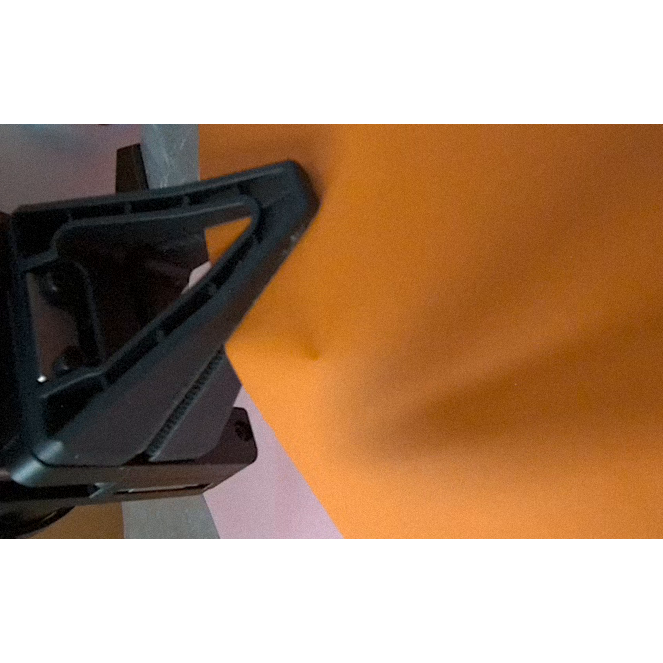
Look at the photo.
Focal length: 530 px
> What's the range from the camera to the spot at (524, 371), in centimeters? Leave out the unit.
11.5
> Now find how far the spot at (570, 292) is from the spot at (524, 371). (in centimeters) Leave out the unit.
2.1
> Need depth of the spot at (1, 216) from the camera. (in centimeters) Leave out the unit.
16.4
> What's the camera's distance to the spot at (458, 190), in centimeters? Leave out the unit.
11.6
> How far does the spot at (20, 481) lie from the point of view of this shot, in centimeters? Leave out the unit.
14.5
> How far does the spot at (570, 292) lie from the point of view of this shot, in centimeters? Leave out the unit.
10.3
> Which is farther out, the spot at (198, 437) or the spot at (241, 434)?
spot at (241, 434)
